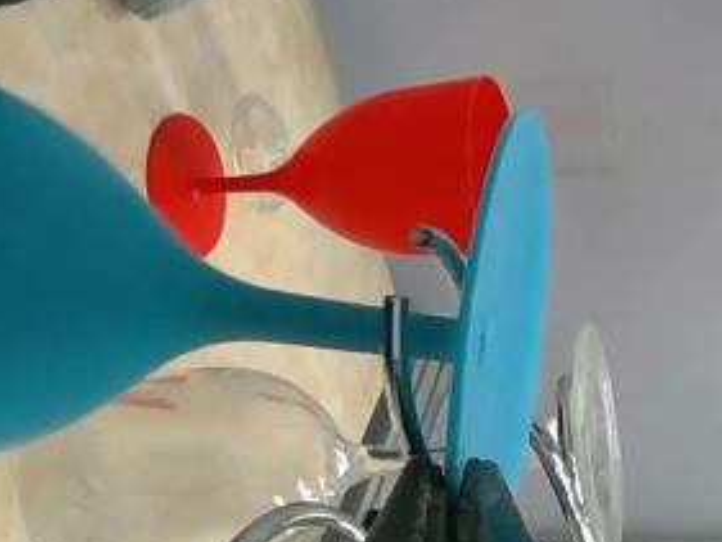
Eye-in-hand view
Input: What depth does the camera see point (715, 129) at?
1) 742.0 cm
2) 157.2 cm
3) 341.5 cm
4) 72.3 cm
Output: 4
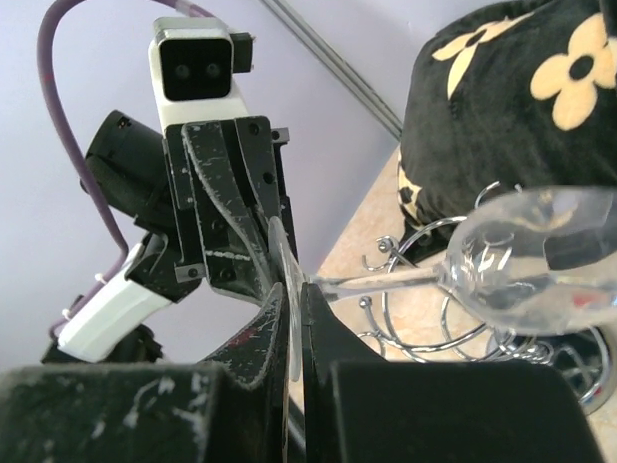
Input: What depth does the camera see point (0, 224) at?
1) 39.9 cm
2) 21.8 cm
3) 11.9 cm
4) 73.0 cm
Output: 4
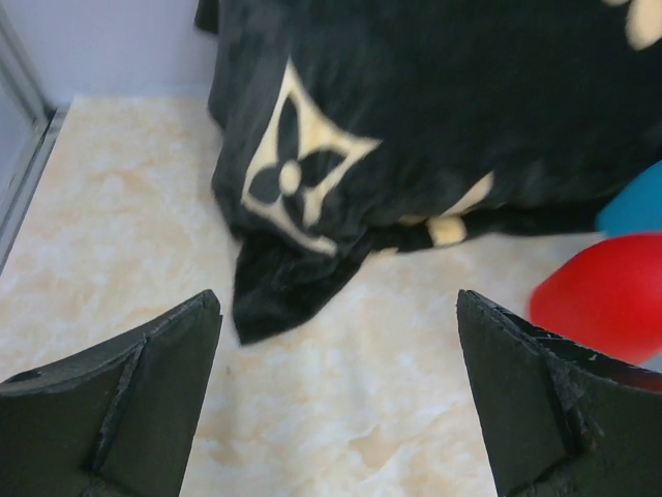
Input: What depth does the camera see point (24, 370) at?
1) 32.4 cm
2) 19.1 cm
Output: 1
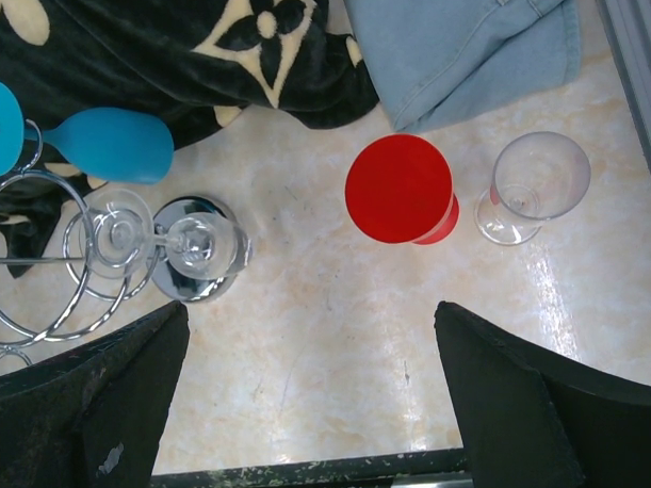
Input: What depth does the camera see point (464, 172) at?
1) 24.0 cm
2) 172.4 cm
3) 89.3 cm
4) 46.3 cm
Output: 4
